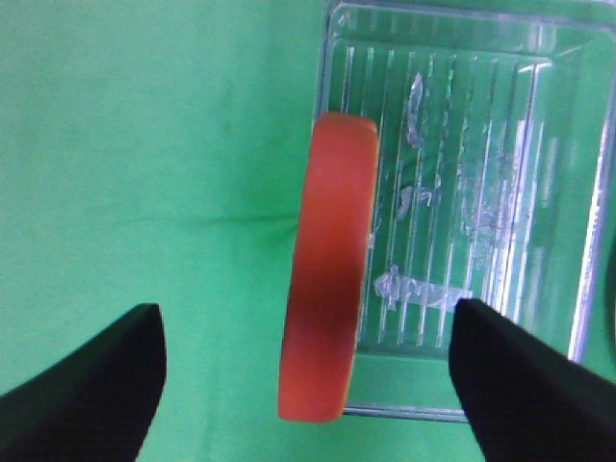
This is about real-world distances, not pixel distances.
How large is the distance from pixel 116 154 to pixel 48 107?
0.137 feet

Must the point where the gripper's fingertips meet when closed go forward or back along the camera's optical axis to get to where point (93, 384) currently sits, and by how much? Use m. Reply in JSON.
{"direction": "back", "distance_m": 0.037}

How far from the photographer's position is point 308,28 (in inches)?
9.84

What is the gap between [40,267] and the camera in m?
0.262

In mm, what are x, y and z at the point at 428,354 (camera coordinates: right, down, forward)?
(70, 83, 274)

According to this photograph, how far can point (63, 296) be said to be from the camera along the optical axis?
0.868ft

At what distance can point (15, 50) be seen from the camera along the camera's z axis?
247 mm

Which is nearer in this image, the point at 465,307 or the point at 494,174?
the point at 465,307

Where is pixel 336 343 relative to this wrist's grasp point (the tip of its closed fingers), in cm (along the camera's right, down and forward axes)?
(0.8, 0.5, 0.9)

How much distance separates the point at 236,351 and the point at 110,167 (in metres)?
0.123

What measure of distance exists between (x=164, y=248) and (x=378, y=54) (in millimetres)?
157

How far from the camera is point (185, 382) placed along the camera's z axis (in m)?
0.273

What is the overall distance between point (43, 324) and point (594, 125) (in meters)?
0.322

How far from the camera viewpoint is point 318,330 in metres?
0.129

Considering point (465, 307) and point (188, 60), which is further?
point (188, 60)

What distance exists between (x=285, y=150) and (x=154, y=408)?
16.6cm

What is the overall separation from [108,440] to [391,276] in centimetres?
19.7

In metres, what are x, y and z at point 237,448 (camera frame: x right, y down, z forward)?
(-0.040, 0.139, 0.280)

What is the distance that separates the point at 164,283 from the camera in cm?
26.5

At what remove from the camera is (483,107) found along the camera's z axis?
0.845 ft

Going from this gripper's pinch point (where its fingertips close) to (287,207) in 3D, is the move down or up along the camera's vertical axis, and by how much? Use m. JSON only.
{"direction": "up", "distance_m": 0.033}

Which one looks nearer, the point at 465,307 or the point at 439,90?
the point at 465,307

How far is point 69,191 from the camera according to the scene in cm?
25.7

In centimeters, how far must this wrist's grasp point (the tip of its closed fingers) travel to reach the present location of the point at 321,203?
3.4

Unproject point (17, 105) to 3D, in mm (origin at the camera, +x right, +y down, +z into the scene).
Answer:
(-151, -55, 251)
